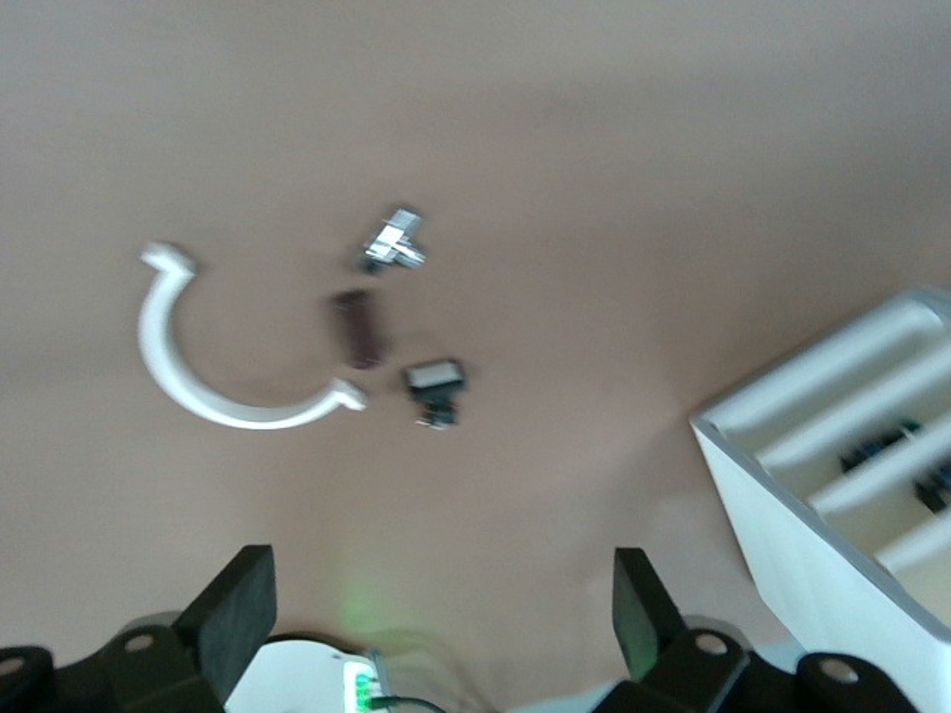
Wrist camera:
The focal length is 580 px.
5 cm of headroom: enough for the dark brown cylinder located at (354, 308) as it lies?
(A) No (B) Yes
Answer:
(B) Yes
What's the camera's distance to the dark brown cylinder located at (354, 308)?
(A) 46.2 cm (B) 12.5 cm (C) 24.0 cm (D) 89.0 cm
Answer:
(A) 46.2 cm
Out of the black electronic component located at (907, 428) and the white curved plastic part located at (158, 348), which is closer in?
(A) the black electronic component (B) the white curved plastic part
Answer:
(B) the white curved plastic part
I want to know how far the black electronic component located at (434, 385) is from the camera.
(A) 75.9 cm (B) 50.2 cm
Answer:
(B) 50.2 cm
